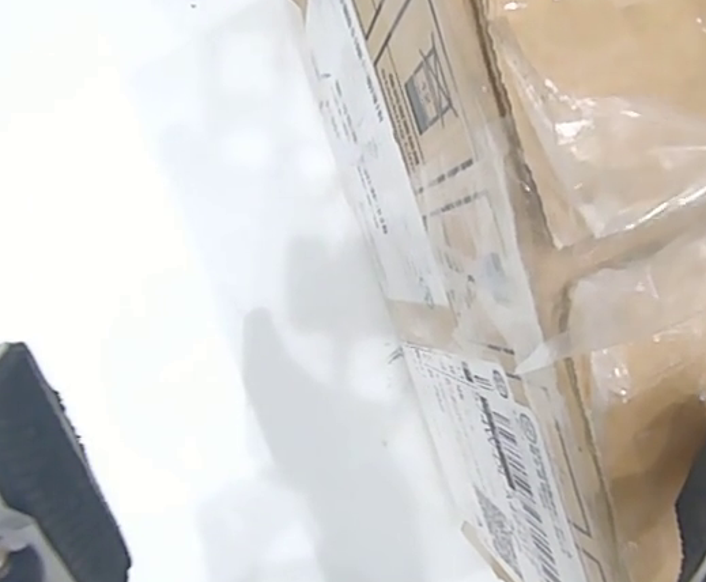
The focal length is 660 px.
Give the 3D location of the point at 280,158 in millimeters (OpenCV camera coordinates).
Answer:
(-28, -52, 264)

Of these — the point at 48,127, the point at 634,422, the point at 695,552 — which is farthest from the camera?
the point at 48,127

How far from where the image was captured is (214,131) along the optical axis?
0.261m

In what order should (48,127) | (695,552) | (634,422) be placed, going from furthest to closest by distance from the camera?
(48,127) > (634,422) > (695,552)

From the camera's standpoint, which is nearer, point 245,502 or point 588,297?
point 588,297

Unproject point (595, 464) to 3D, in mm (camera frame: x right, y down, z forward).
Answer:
(45, 32, 117)

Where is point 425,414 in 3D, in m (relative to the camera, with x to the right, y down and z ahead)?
(0.030, 0.052, 0.269)

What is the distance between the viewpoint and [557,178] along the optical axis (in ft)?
0.355

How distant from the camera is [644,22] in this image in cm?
11.1

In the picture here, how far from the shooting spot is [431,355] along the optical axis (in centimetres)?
21.5

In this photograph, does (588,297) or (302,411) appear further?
(302,411)

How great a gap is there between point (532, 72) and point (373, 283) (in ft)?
0.545

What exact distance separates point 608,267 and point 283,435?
18.2cm

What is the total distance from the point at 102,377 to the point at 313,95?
5.44 inches

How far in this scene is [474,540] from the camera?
0.859ft

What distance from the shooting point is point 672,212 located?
4.33 inches

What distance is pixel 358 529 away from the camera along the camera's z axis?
0.890 feet

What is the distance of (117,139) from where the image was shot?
0.256 meters

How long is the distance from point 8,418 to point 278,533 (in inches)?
7.41

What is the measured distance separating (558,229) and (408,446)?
182 mm

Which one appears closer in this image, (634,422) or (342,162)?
(634,422)

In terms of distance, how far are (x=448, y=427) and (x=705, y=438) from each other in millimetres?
119

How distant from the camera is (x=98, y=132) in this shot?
25.5cm
